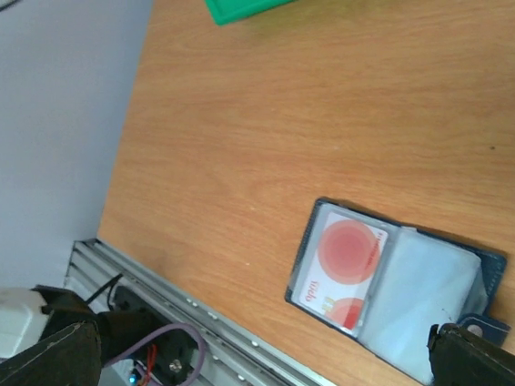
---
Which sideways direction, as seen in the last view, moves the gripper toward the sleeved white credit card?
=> Right
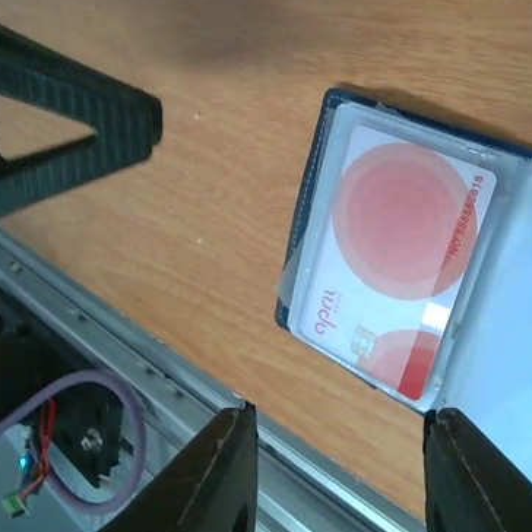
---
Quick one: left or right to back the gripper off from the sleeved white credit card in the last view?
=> Left
